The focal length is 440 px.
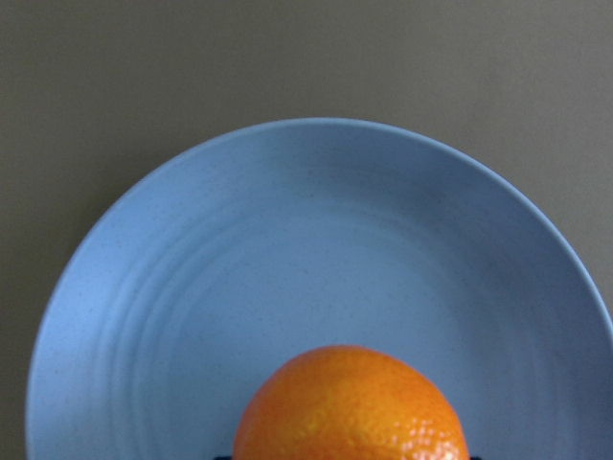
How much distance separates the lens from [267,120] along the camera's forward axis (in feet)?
0.667

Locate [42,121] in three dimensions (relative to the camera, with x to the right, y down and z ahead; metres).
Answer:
(-0.125, -0.050, 0.208)

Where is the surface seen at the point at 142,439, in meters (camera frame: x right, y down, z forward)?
(-0.071, 0.090, 0.189)

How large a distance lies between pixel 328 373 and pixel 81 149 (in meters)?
0.156

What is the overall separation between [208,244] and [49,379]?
0.264 feet

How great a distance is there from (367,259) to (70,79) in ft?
0.532

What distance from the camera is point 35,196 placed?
0.206 meters

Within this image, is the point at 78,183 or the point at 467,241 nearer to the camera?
the point at 467,241

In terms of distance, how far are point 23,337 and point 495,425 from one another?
213mm

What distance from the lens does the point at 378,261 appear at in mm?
193

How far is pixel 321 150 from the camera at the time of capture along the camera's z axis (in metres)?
0.179

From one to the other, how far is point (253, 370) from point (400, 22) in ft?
0.558

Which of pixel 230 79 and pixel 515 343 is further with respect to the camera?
pixel 230 79

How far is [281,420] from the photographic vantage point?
0.129m

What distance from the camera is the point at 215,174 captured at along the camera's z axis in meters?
0.181

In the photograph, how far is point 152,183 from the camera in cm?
17.6

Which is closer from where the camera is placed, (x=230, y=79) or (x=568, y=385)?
(x=568, y=385)

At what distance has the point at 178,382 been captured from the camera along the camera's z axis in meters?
0.194

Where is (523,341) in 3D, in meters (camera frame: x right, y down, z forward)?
(0.088, 0.046, 0.181)

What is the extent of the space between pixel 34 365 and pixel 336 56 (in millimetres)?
181

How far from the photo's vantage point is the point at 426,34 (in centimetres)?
20.2
